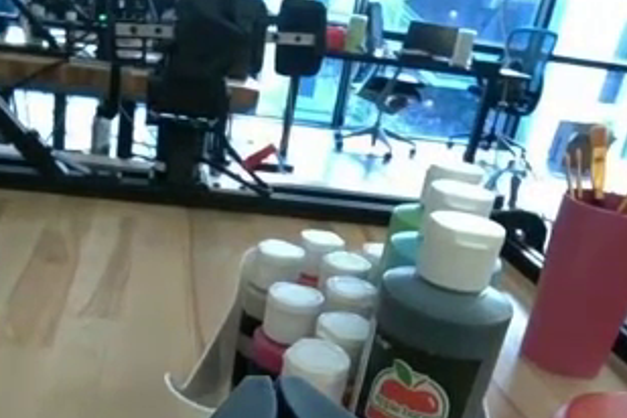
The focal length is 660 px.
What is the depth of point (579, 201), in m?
0.496
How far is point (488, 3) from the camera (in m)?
4.612
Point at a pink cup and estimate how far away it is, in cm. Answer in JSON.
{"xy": [605, 244], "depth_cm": 45.4}
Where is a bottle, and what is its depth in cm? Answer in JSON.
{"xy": [443, 313], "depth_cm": 23.5}
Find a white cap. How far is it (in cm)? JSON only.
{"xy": [461, 234], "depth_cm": 23.0}
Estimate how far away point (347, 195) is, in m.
0.826
